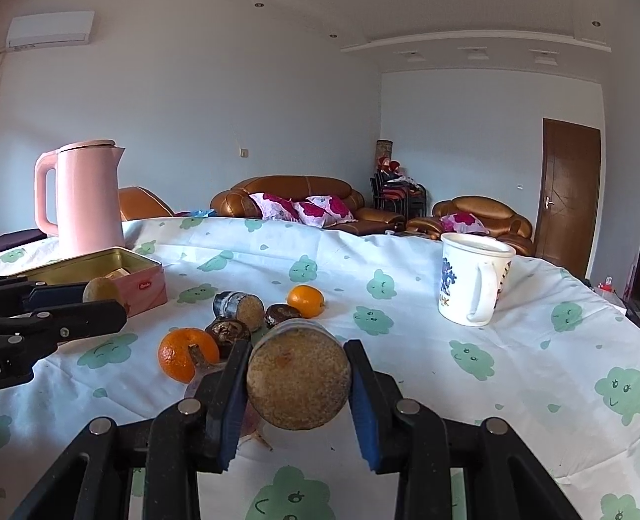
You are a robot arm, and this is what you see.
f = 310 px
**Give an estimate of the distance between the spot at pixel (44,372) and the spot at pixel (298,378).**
Roughly 0.24 meters.

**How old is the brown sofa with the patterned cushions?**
The photo can't show how old the sofa is.

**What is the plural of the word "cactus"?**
The plural of "cactus" is "cacti" or "cactuses".

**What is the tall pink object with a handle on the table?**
A pitcher or kettle

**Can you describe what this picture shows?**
A black gripper reaches over a table with a cloud-patterned cloth that holds a mug, a pink container and various small items, with brown sofas and a door in the room behind.

